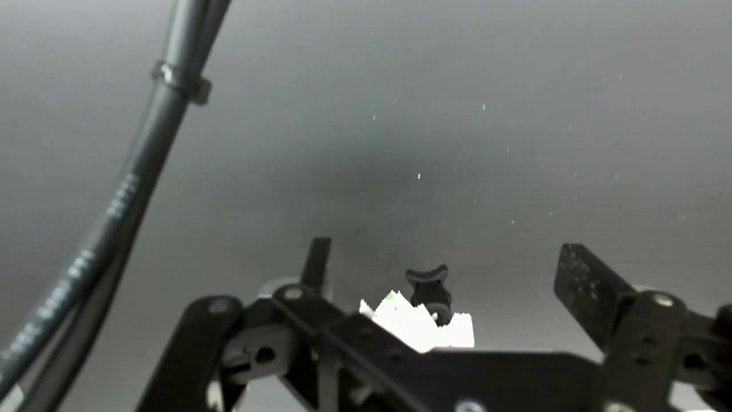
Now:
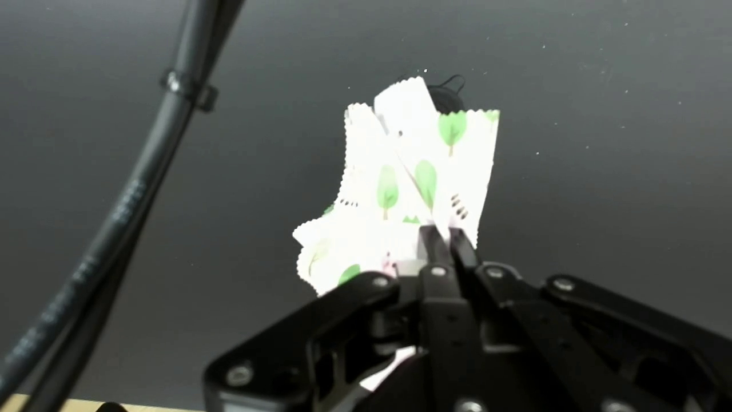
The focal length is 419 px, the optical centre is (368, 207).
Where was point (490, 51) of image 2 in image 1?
[467, 157]
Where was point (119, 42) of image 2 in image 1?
[181, 184]
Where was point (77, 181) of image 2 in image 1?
[163, 282]
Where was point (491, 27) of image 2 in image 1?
[466, 141]
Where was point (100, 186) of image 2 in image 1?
[181, 284]
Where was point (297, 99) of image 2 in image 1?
[323, 207]
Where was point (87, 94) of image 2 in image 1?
[162, 222]
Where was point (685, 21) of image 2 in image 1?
[615, 119]
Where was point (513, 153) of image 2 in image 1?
[493, 225]
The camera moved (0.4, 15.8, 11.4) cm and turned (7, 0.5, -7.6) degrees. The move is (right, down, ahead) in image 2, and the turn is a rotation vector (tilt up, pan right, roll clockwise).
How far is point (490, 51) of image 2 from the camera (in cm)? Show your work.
Same point in image 1: (467, 157)
Lens distortion: small
Corrected for the turn = (467, 157) rotated by (-7, -0.5, 7.6) degrees = (465, 221)
Parallax in y = 221 - 51 = 170 px
Pixels from centre = 221 - 207 = 14 px
Depth = (focal length * move down - pixels from centre * move ahead) / parallax = (419 * 15.8 - 14 * 11.4) / 170 = (6620.2 - 159.6) / 170 = 6460.6 / 170 = 38.0 cm
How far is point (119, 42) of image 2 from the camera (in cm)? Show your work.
Same point in image 1: (181, 184)
Lens distortion: small
Corrected for the turn = (181, 184) rotated by (-7, -0.5, 7.6) degrees = (178, 210)
Parallax in y = 210 - 42 = 168 px
Pixels from centre = 210 - 207 = 3 px
Depth = (focal length * move down - pixels from centre * move ahead) / parallax = (419 * 15.8 - 3 * 11.4) / 168 = (6620.2 - 34.2) / 168 = 6586 / 168 = 39.2 cm
